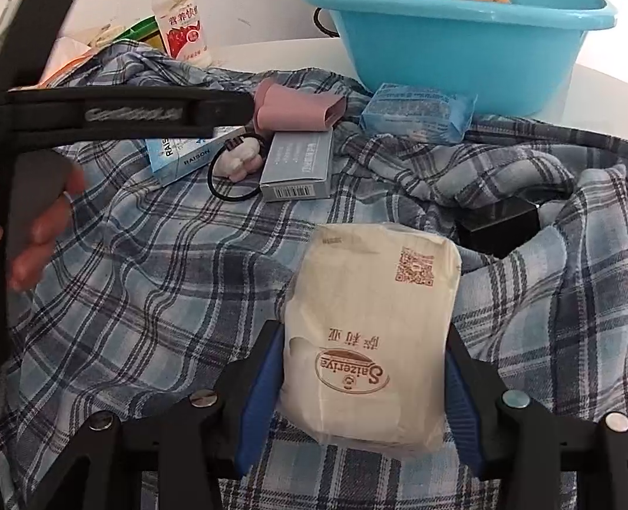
Work out how far the plaid shirt at <593, 313> is from the camera's viewpoint. Report lengths in inches. Roughly is fine. -> About 5 inches.
Determine whether pixel <447, 334> or the blue basin at <452, 36> is closer to the camera. -> Pixel <447, 334> sits closer.
depth of the beige napkin pack at <375, 313>
Report lengths in inches. Roughly is fine. -> Estimated at 4 inches.
Tell me the distance from the viewpoint to pixel <343, 152>. Report lengths in inches. Roughly is fine. -> Roughly 11 inches from the viewpoint.
How far apart are the plaid shirt at <593, 313> and pixel <253, 363> in real space, point to point in inches? Roughly is fine. -> They're about 6 inches apart.
